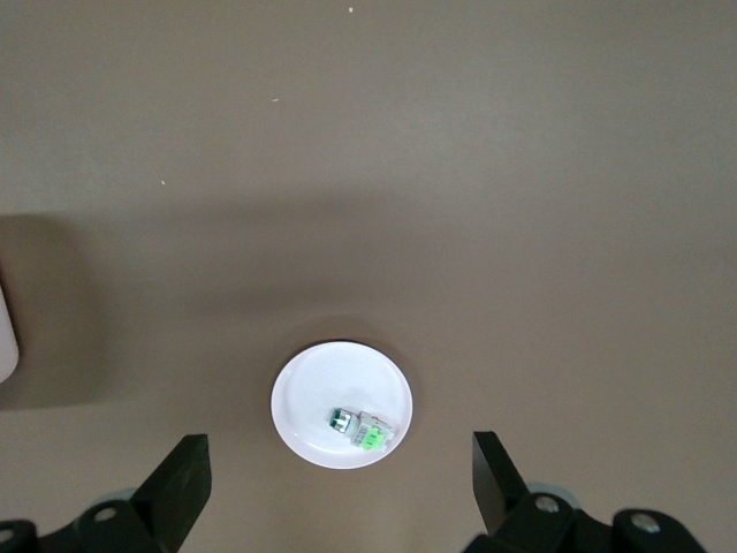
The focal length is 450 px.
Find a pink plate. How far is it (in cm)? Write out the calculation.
Position in the image: (309, 398)
Endpoints: (271, 405), (412, 405)
Span in pixels = 412 − 271 = 141 px
Physical span ≈ 18.7 cm
Depth = focal length × physical span / span in pixels = 450 × 18.7 / 141 = 59.7 cm
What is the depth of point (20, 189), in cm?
53.7
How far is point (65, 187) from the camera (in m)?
0.537
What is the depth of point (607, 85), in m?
0.509
